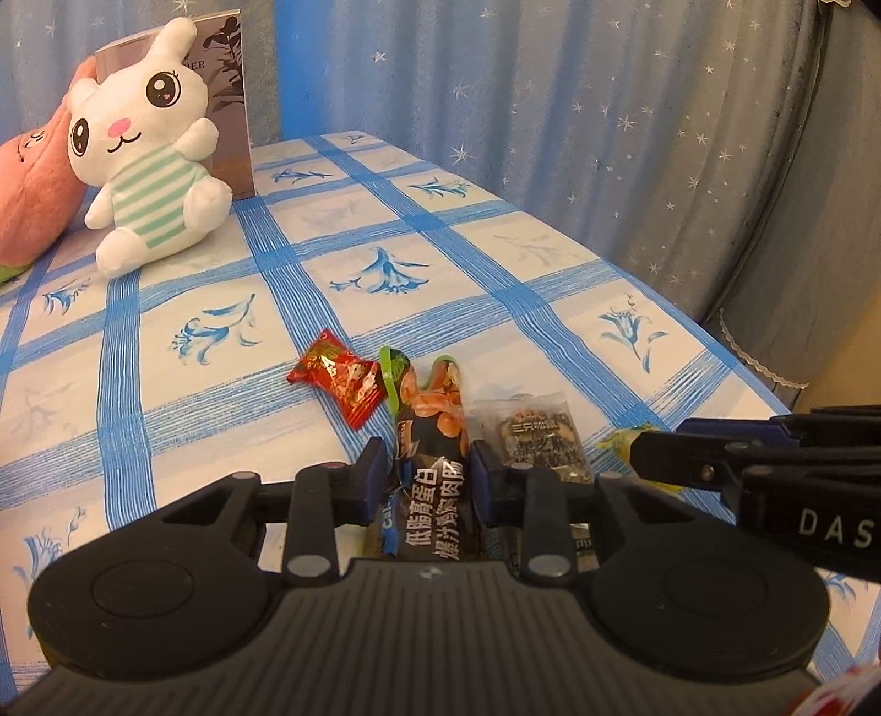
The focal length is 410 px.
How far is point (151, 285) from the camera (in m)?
0.237
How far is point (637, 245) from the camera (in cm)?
94.3
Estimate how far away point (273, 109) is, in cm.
47.3
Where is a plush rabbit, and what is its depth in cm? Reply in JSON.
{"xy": [142, 133], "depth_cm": 19.9}
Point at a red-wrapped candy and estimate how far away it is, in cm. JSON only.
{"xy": [328, 364], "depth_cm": 18.5}
